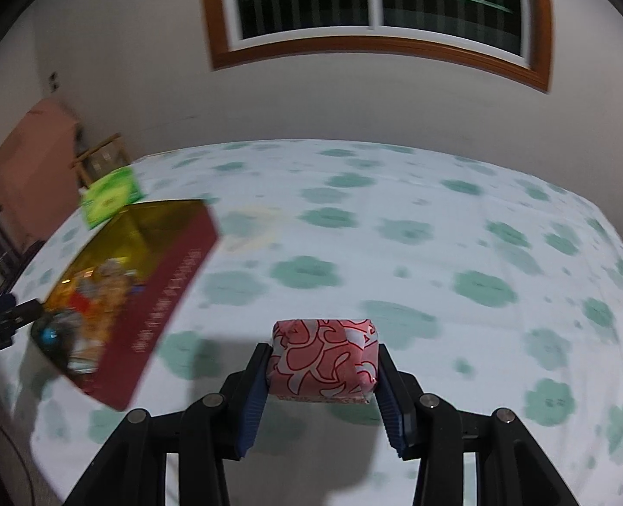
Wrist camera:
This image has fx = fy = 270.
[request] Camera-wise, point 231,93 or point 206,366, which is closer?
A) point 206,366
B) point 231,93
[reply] A
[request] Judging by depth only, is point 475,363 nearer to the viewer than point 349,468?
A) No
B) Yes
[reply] A
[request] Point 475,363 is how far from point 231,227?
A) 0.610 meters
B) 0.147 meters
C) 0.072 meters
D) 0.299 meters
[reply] D
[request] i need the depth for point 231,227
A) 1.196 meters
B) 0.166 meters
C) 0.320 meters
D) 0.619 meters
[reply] C
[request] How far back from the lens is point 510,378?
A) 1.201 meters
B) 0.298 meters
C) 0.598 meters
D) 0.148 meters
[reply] D
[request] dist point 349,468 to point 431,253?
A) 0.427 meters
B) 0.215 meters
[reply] B
